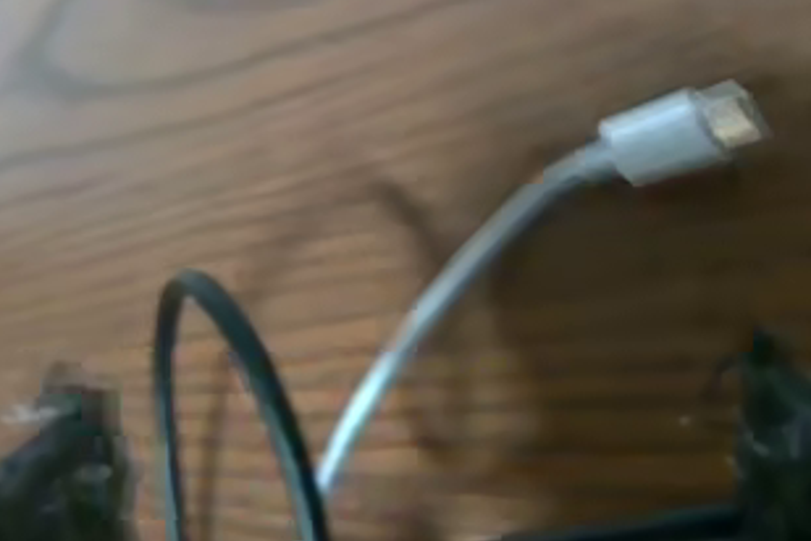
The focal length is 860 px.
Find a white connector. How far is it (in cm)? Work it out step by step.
Position in the image: (683, 135)
Opposite edges: (609, 157), (756, 108)
Span in the image = sqrt((756 - 609)^2 + (157 - 108)^2) = 155 px
Physical span: about 2.5 cm
Distance = focal length * physical span / span in the image = 860 * 2.5 / 155 = 13.9 cm
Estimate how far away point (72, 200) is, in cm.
25.6
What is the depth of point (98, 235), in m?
0.24
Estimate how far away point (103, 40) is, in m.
0.27
